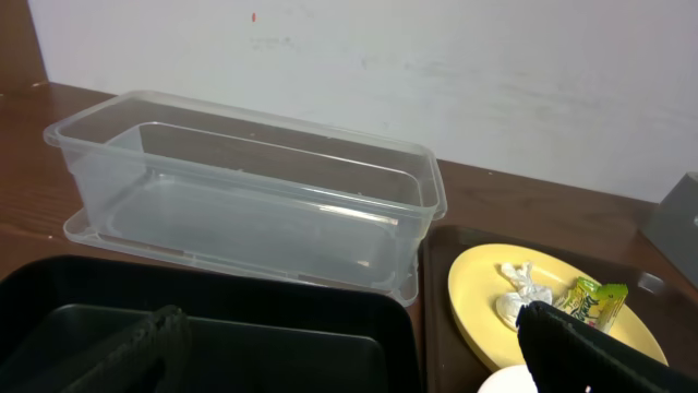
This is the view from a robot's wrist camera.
<question>How much left-right adjustment before the fingers are lined up with the black tray at pixel x=289, y=337 in cm? A rough figure will do.</question>
<answer>Something like 5 cm to the left.</answer>
<question>What is the remaining forward travel for the fingers to reach the plate at pixel x=478, y=284 in cm? A rough figure will do.</question>
<answer>21 cm.</answer>
<question>What's the distance from my viewpoint to the black tray at pixel x=289, y=337 in cm? A rough figure will do.</question>
<answer>About 27 cm from the camera.</answer>
<question>Seen from my wrist camera, is the black tray at pixel x=289, y=337 above or below my line, and how far in cm? A rough figure will do.</question>
<answer>Just 14 cm down.</answer>
<question>Determine the left-right offset of the plate at pixel x=478, y=284 from the fingertips. Use cm. A rough figure will do.</question>
<answer>Best guess: 13 cm to the right.</answer>
